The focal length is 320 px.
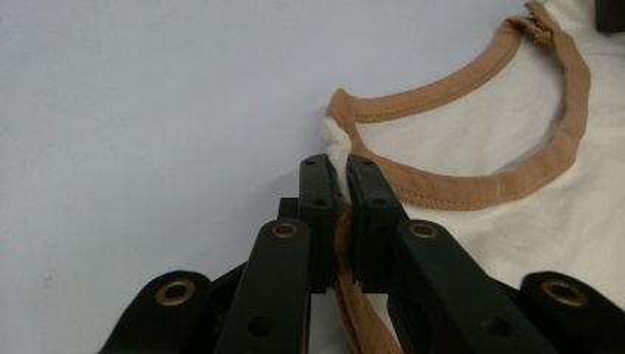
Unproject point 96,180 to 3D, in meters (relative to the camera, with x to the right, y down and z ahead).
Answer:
(-0.080, 0.001, 0.118)

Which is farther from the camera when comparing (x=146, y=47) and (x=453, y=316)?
(x=146, y=47)

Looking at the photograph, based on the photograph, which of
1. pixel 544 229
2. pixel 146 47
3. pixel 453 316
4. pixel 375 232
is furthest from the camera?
pixel 146 47

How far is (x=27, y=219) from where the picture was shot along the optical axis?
0.364 feet

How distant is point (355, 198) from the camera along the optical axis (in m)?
0.084

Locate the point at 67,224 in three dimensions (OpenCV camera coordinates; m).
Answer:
(-0.085, 0.017, 0.110)

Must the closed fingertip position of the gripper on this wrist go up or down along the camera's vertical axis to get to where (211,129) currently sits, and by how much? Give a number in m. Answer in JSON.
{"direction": "up", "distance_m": 0.021}

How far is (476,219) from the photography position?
0.099 meters

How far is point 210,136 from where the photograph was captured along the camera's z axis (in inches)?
5.04

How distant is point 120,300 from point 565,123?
16.7 cm

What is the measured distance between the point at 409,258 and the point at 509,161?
7.1 centimetres

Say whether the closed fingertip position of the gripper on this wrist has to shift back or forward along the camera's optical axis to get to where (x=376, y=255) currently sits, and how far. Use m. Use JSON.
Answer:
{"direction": "back", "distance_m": 0.033}

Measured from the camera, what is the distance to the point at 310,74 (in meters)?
0.144

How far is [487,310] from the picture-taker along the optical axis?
50 millimetres

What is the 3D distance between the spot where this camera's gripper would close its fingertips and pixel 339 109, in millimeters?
28

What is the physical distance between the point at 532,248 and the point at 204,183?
0.360 ft

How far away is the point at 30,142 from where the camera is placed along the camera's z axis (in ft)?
0.411

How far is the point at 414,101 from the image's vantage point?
0.412 ft

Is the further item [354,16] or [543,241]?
[354,16]

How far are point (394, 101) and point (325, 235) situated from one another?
71mm

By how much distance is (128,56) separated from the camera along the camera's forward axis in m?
0.148

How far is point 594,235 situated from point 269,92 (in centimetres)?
12.5

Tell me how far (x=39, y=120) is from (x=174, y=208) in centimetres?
7.4

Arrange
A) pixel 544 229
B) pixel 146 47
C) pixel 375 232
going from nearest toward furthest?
1. pixel 375 232
2. pixel 544 229
3. pixel 146 47

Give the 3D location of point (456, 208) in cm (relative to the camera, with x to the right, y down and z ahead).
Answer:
(4.5, 1.0, 10.0)

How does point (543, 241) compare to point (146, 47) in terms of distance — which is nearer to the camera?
point (543, 241)

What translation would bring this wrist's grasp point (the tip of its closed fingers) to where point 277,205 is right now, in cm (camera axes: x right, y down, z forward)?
(-2.2, 0.8, 0.3)
